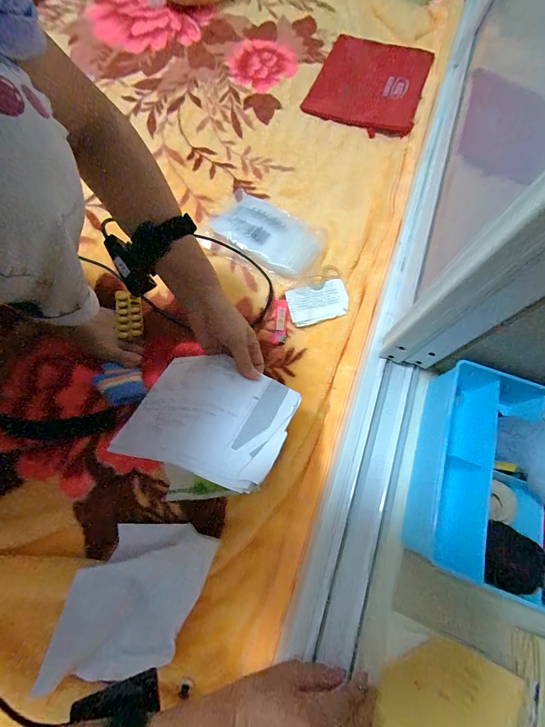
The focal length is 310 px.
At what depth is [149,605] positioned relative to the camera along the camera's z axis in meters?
0.375

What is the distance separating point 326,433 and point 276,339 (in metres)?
0.168

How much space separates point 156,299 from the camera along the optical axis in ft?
1.707

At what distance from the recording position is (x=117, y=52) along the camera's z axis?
29.73 inches

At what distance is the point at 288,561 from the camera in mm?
419

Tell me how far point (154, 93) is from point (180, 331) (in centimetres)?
60.0

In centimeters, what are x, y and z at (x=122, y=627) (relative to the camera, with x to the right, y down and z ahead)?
(-17.6, 31.1, 36.9)

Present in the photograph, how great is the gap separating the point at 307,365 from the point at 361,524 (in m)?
0.236

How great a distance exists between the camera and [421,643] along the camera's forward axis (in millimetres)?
346

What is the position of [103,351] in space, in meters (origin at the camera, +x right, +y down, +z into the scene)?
(-0.263, -0.019, 0.488)

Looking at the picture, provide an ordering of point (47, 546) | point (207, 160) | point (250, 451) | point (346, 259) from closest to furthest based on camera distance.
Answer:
1. point (250, 451)
2. point (47, 546)
3. point (346, 259)
4. point (207, 160)

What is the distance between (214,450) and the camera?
0.306 metres

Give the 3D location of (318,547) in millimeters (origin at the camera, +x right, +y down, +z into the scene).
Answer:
(62, 246, 420)

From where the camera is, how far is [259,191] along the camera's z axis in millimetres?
623

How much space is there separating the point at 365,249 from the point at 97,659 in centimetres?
70.5

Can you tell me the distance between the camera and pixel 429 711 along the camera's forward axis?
1.085 ft

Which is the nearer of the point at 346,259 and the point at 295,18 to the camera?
the point at 346,259

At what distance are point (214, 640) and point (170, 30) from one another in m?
1.242

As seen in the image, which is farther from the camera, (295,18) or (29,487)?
(295,18)

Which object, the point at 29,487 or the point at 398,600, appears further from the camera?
the point at 29,487

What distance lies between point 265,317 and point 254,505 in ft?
0.946

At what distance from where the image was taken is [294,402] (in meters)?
0.374

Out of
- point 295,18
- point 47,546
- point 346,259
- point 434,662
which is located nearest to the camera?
point 434,662
